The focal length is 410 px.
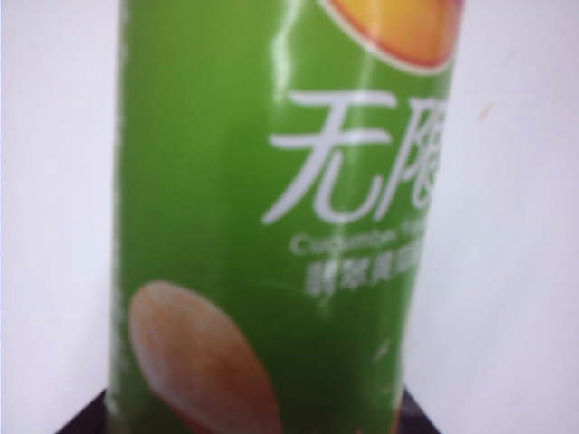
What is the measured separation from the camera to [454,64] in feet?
0.525

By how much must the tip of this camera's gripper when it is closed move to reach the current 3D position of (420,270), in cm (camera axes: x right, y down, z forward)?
(6.1, -1.6, 7.8)

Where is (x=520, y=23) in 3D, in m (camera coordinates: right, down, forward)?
(0.086, -0.075, 0.159)

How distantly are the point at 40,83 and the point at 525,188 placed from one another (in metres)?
0.205

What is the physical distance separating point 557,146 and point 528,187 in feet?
0.063

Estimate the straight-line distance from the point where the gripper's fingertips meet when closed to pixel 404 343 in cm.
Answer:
10.0

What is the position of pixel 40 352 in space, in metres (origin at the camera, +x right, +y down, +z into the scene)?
(-0.117, 0.061, 0.187)

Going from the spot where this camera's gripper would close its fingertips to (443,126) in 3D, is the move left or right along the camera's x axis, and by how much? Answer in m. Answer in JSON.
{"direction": "right", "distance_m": 0.067}

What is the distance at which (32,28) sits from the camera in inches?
6.69

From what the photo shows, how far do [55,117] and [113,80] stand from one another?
0.030m

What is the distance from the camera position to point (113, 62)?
0.170m

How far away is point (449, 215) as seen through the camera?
0.556ft

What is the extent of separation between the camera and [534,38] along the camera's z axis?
15.9 centimetres

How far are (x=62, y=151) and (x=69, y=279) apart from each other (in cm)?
5.6

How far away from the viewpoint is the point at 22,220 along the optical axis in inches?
7.10

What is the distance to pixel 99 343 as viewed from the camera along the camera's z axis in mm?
185

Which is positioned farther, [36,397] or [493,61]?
[36,397]

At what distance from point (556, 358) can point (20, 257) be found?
0.775ft

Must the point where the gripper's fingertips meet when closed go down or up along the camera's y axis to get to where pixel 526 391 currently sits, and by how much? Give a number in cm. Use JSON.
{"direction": "down", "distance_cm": 3.6}

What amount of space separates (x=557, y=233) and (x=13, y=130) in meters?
0.232

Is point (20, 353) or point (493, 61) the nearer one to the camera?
point (493, 61)

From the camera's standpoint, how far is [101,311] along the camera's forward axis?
0.601ft

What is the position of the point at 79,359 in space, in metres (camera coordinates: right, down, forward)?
(-0.099, 0.064, 0.187)

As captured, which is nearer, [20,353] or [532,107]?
[532,107]

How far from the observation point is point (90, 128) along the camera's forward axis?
17.4cm
